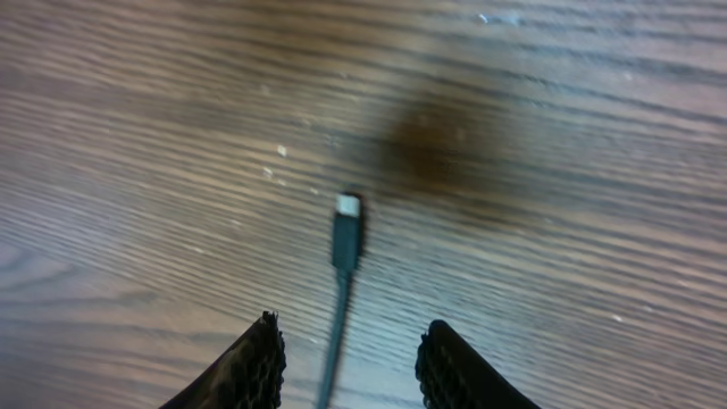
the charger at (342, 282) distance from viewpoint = 14 centimetres
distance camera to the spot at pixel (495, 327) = 13 centimetres
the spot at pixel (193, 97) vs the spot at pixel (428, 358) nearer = the spot at pixel (428, 358)
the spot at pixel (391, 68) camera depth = 12 centimetres
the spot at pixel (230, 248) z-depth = 16 centimetres
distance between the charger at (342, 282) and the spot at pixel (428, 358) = 6 centimetres
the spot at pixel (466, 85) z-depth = 12 centimetres
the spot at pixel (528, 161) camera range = 12 centimetres
